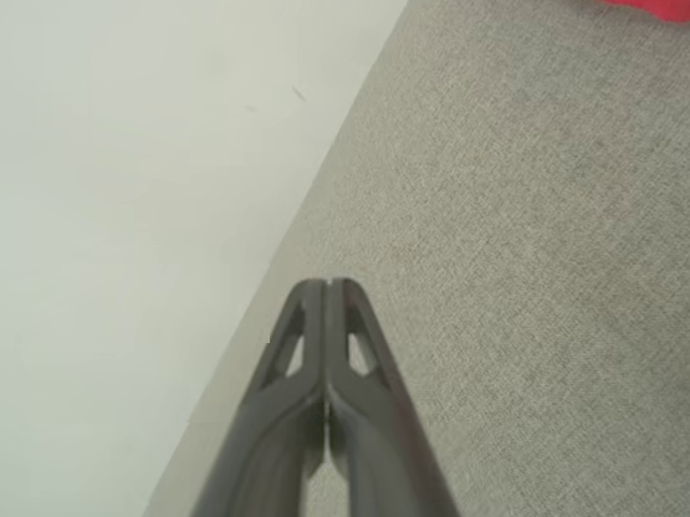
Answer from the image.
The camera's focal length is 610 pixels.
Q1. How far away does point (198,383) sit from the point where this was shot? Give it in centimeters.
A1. about 77.8 centimeters

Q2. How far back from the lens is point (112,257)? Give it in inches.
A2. about 25.8 inches

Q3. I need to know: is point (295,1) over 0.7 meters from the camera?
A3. no

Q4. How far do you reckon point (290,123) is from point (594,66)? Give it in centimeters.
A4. about 41.6 centimeters

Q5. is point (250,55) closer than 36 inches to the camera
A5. yes

